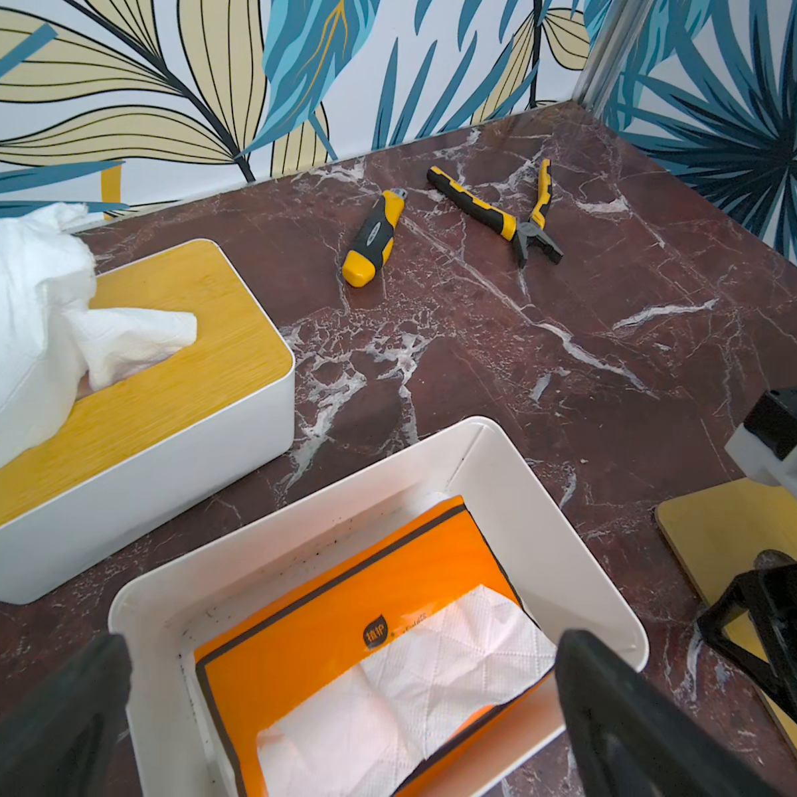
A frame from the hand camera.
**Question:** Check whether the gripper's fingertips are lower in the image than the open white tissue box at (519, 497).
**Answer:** yes

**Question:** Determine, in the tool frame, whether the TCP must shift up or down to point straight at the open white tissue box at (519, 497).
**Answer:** down

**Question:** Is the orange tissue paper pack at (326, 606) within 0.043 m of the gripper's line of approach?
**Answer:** no

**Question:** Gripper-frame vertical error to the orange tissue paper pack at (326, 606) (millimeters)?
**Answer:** down: 90 mm

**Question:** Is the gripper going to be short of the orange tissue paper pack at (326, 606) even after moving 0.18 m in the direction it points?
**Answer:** no

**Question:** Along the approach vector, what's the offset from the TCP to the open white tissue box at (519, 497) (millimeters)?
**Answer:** 139 mm

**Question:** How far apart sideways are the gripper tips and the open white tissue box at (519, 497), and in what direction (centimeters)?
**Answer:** right: 10 cm

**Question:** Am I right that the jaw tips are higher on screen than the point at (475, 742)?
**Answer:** yes

